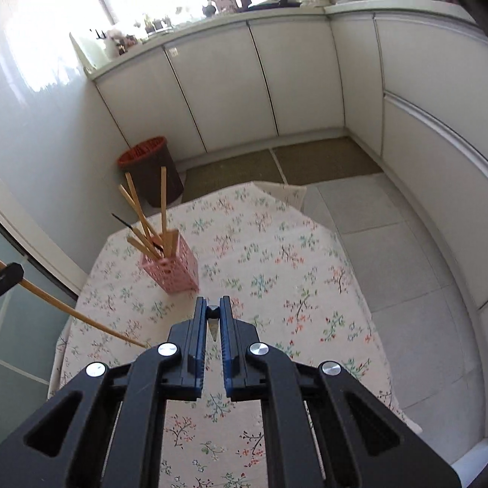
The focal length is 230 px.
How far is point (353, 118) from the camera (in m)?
0.87
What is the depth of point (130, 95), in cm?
92.4
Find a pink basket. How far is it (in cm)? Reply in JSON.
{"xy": [176, 273], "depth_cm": 40.7}
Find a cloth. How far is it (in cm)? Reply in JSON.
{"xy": [285, 271], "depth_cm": 40.1}
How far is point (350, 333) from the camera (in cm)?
29.0
